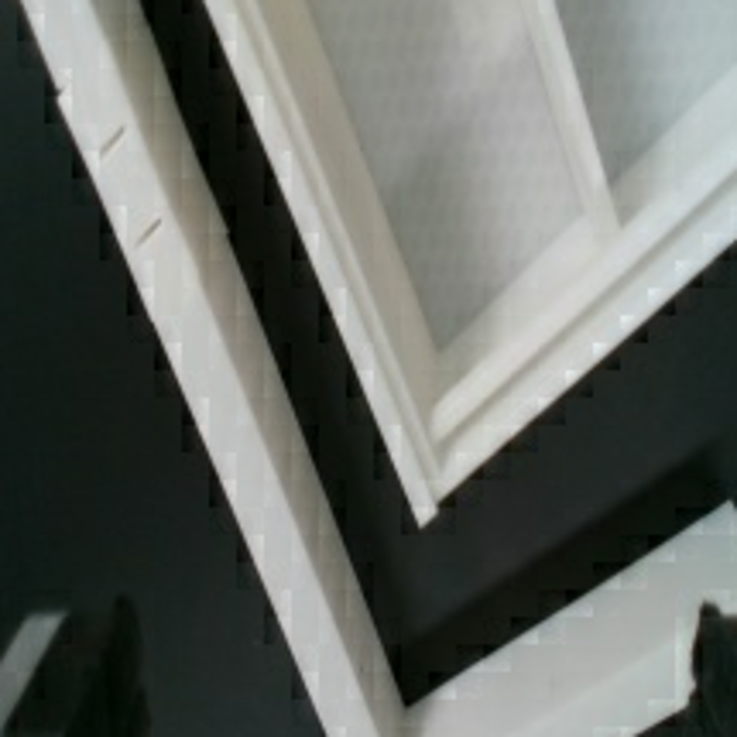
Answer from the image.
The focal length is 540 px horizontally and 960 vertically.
Is point [512, 46] in front of point [8, 416], as seen from the camera? (yes/no)
Answer:
yes
